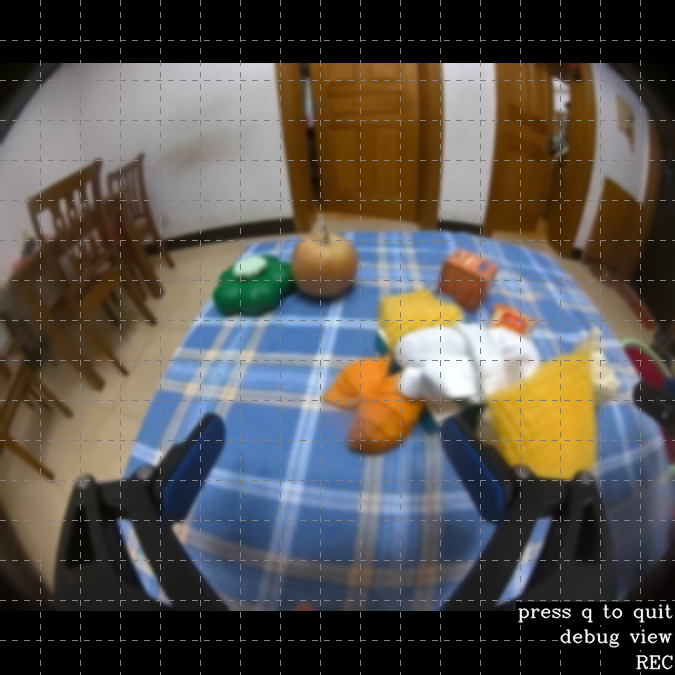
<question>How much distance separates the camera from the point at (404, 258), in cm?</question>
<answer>31.8 cm</answer>
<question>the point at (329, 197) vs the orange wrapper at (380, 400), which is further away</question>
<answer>The point at (329, 197)</answer>
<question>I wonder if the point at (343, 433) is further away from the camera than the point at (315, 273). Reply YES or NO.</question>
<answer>NO</answer>
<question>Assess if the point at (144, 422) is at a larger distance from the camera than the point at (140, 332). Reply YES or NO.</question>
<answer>NO</answer>
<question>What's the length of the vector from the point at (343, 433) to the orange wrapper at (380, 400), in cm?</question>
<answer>3.7 cm</answer>
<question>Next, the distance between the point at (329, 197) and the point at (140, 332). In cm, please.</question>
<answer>170.5 cm</answer>
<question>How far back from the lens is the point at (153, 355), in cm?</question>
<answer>103.3 cm</answer>
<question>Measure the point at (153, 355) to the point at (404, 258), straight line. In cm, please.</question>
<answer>121.4 cm</answer>
